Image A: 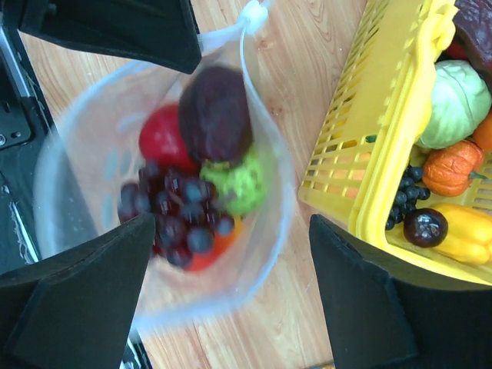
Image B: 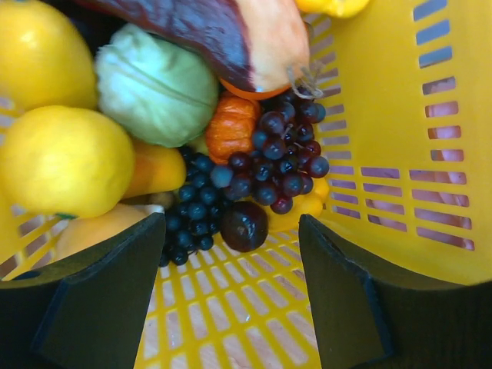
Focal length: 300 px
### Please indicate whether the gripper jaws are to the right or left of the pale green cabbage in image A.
left

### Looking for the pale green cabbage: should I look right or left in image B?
left

